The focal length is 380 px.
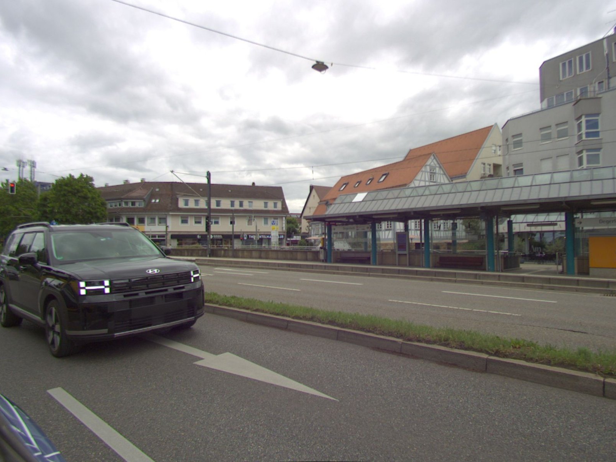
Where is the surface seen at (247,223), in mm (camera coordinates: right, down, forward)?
(-10094, -1201, 65310)

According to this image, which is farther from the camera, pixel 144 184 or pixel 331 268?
pixel 144 184

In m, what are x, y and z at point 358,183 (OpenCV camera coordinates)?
(6.99, -6.38, 52.63)

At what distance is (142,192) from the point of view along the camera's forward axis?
67208 mm

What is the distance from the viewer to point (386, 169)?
49.8 meters

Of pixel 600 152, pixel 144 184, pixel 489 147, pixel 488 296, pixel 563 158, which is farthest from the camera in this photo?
pixel 144 184

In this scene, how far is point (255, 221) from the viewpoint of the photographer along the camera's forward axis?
226 feet

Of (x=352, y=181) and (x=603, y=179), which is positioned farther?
(x=352, y=181)

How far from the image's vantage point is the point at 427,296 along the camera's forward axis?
10249 mm

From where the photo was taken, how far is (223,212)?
66.9 metres

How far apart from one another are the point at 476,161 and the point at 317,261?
3228 cm

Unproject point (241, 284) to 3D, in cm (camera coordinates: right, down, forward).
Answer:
(-232, 183, 1366)

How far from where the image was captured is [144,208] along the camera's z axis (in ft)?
212

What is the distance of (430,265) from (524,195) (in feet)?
19.8

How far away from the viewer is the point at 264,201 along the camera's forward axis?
229ft

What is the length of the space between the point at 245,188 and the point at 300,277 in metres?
58.5

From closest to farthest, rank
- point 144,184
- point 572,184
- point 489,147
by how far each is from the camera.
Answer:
1. point 572,184
2. point 489,147
3. point 144,184

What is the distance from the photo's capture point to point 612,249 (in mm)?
16347

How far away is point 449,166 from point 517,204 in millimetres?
37940

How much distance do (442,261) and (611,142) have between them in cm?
2071

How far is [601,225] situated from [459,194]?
7148 mm

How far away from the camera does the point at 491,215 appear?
19.5m
